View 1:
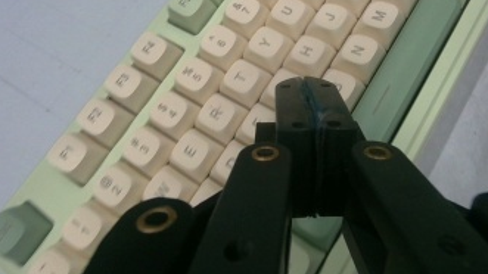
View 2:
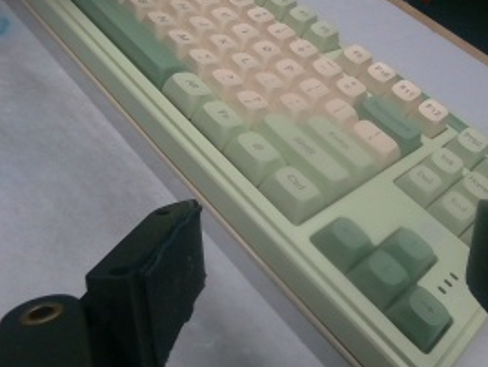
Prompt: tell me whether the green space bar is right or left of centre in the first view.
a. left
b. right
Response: b. right

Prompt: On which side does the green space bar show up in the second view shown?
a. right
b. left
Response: b. left

